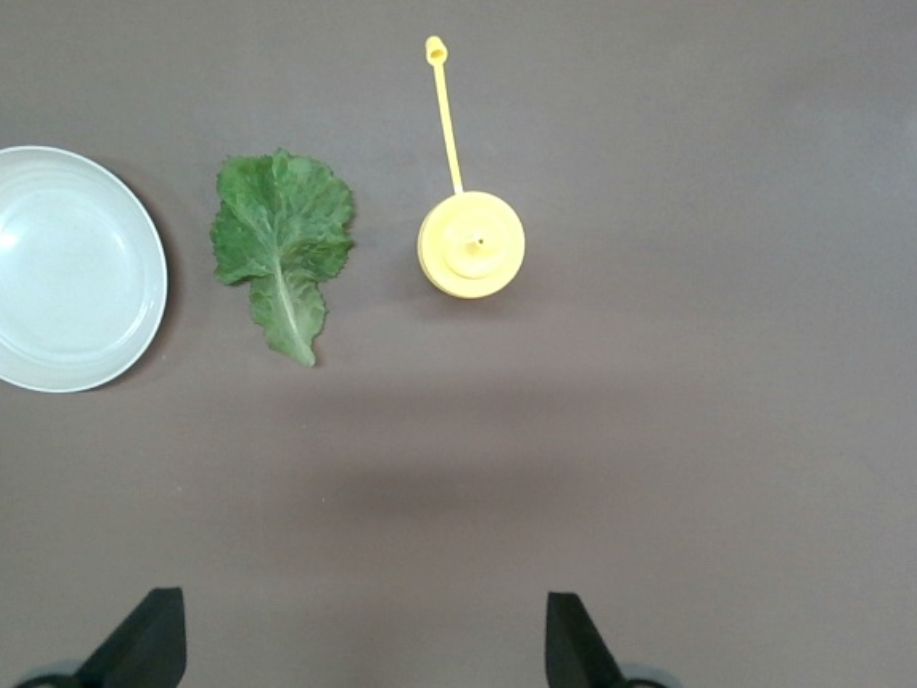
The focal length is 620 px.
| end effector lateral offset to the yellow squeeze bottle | 1.8 inches to the right |
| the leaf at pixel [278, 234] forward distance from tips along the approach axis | 14.1 inches |
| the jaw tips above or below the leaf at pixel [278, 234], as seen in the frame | below |
